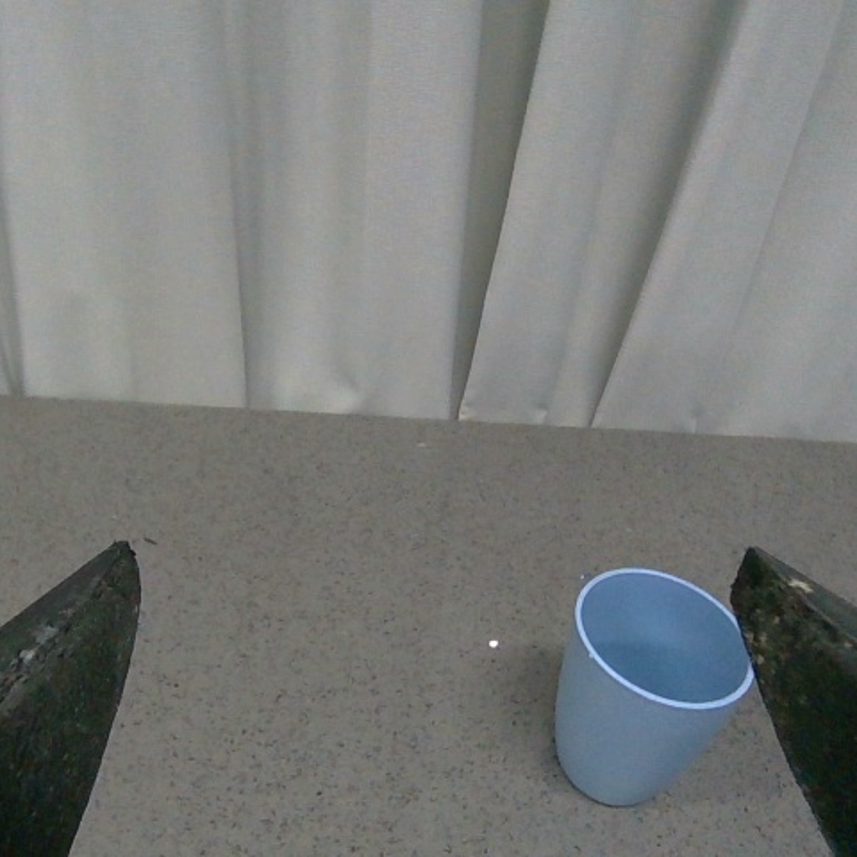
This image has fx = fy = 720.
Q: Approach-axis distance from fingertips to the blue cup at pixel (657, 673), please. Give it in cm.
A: 18.4 centimeters
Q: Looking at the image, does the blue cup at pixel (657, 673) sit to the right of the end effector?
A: yes
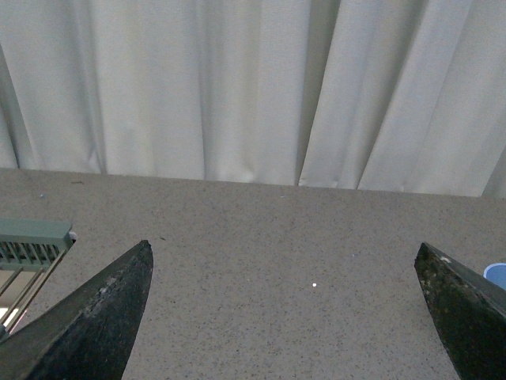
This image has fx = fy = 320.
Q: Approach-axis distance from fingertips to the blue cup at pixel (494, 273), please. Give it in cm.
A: 18.0 centimeters
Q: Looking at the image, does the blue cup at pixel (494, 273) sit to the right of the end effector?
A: yes
